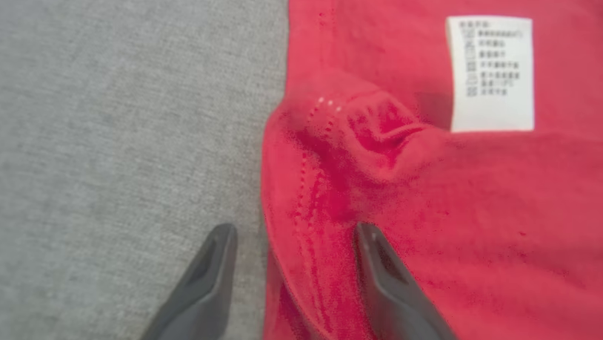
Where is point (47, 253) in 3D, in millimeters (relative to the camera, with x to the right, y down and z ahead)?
(-62, 20, 87)

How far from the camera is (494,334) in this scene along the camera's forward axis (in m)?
0.091

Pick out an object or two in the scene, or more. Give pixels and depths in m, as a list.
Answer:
- red cloth [495,258]: 0.098 m

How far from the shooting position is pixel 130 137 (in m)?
0.106

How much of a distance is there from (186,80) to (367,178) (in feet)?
0.220

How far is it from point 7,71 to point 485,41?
0.144 meters

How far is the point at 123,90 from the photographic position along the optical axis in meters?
0.114

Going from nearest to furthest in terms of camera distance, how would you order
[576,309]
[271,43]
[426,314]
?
[426,314] → [576,309] → [271,43]

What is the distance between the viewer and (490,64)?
0.103m

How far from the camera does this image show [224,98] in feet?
0.391

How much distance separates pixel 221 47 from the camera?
0.429ft

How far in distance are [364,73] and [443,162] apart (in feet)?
0.142

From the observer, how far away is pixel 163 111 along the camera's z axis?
0.113 meters

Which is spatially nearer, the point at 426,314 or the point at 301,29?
the point at 426,314

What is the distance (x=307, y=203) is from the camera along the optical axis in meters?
0.101

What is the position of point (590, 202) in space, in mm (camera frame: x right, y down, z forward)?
(87, 10, 108)

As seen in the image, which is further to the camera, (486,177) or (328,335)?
(486,177)

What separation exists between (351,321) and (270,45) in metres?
0.098
